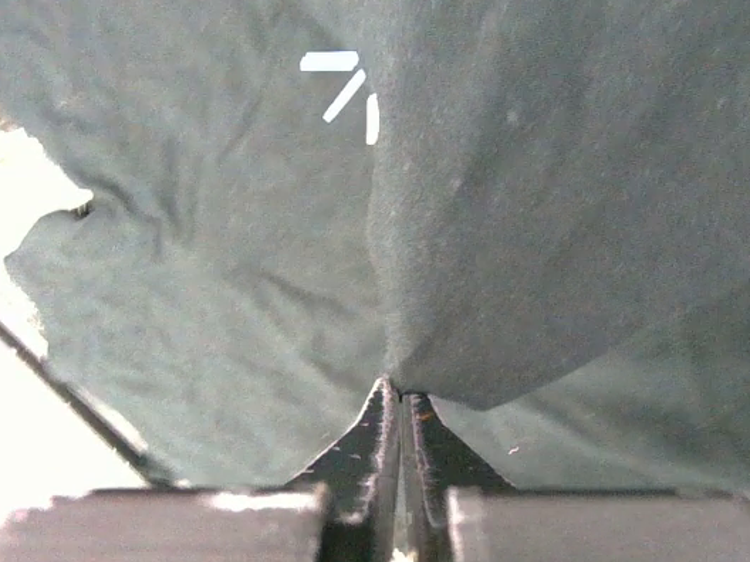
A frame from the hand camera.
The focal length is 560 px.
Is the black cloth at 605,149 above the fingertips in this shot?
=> Yes
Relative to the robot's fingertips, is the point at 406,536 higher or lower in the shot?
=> Lower
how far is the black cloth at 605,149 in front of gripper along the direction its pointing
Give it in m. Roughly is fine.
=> Roughly 0.07 m
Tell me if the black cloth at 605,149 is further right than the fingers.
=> Yes
